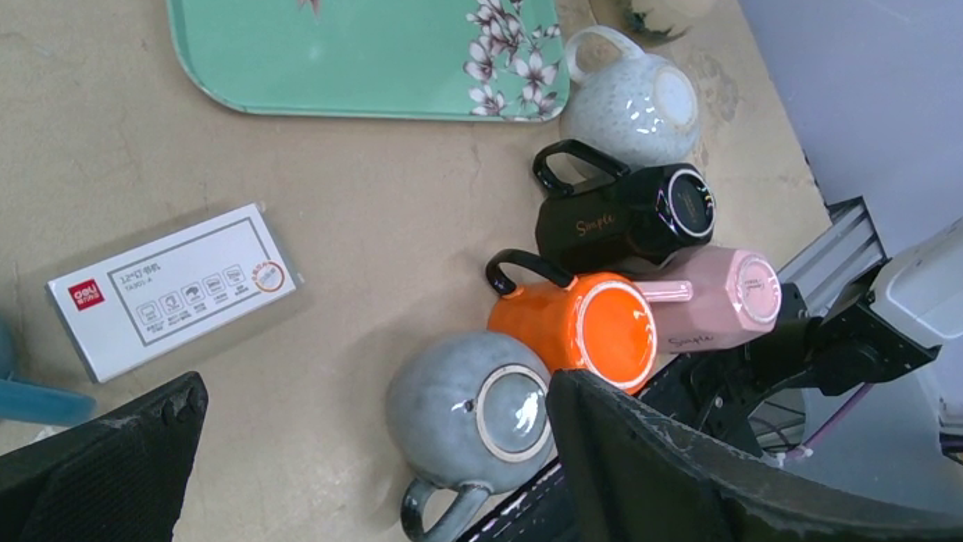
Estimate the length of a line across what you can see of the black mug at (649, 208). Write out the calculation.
Physical size ≈ 12.2 cm
Opposite edges: (542, 205), (713, 210)
Apparent size = √((713 - 542)² + (210 - 205)²) = 171 px
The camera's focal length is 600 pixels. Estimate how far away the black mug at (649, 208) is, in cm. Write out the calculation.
Depth = focal length × physical size / apparent size = 600 × 12.2 / 171 = 42.8 cm
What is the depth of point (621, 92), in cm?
44.0
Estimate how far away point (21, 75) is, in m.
0.321
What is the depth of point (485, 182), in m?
0.458
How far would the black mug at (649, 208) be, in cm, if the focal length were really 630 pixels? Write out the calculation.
Depth = focal length × physical size / apparent size = 630 × 12.2 / 171 = 44.9 cm
